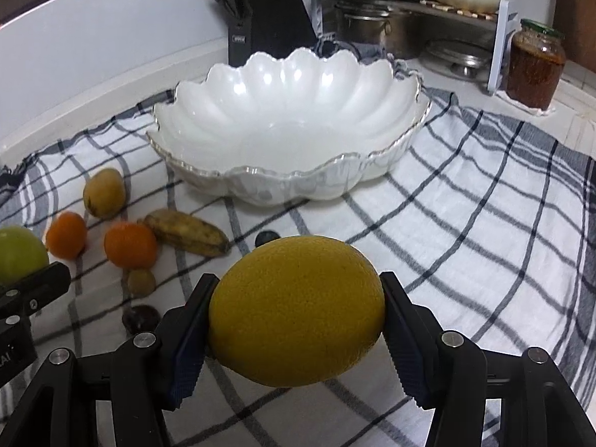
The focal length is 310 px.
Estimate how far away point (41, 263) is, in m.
0.13
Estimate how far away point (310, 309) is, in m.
0.08
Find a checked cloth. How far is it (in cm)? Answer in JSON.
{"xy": [499, 227], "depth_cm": 23.6}
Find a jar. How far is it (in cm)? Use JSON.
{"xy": [538, 54], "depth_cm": 34.2}
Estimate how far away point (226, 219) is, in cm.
27.0
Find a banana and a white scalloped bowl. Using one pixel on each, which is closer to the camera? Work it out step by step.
Banana: at (179, 230), depth ≈ 23.2 cm
White scalloped bowl: at (271, 131), depth ≈ 36.8 cm
Depths: 23.2 < 36.8
Closer: banana
